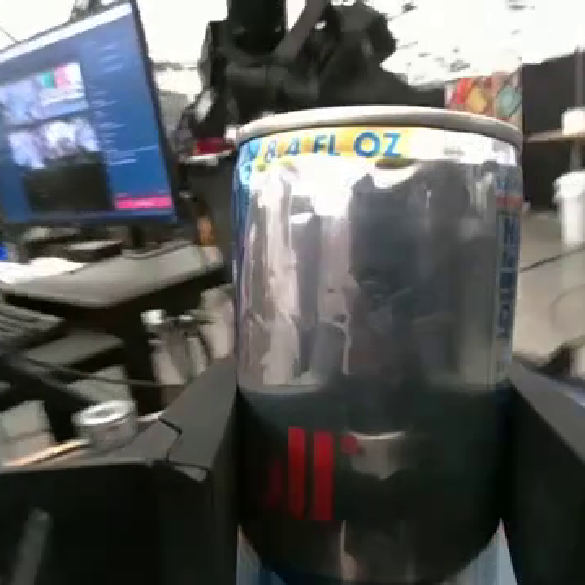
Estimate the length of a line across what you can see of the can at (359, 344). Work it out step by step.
Actual span ≈ 4.7 cm
Endpoints: (236, 344), (511, 344)
Apparent span = 511 - 236 = 275 px
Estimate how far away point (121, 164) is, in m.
1.064
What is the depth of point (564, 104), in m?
4.055
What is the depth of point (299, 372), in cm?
8.2
